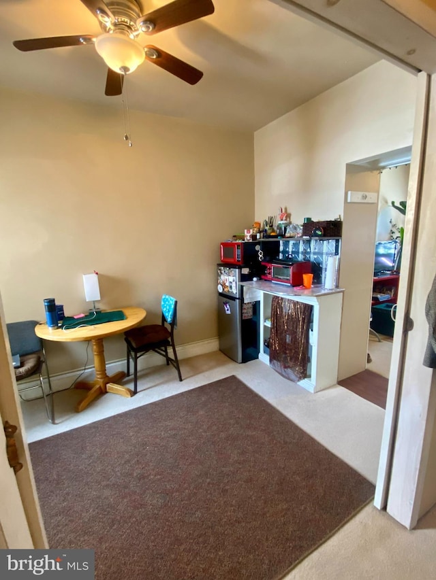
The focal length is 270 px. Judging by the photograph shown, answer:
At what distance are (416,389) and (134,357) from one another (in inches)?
85.9

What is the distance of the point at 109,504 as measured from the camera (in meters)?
1.52

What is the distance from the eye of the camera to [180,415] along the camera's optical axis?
2.27 metres

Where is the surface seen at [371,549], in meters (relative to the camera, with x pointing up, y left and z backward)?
(-1.23, -0.73, -1.26)

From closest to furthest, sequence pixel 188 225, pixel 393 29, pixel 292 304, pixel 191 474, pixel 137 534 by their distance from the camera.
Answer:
1. pixel 393 29
2. pixel 137 534
3. pixel 191 474
4. pixel 292 304
5. pixel 188 225

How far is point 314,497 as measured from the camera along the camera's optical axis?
151 cm

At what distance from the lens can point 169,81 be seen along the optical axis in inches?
86.8

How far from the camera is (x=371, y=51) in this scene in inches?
36.0

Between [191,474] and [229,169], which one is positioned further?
[229,169]

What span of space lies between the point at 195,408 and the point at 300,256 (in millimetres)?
1940

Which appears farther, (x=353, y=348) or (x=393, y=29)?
(x=353, y=348)

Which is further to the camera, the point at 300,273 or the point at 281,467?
the point at 300,273

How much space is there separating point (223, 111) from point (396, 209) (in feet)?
10.5

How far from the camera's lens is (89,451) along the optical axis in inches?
75.1

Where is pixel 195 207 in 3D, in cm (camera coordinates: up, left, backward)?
(98, 27, -315)

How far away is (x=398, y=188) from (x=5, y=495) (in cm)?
549

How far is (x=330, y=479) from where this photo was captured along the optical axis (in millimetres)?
1619

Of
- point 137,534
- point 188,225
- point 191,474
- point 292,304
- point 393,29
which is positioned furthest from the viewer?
point 188,225

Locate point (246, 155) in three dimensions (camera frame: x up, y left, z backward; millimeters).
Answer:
(1719, -360, -3389)

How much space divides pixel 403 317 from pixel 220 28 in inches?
78.4

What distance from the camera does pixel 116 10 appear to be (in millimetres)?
1411

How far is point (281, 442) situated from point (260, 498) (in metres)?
0.46

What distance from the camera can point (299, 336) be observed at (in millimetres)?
2566
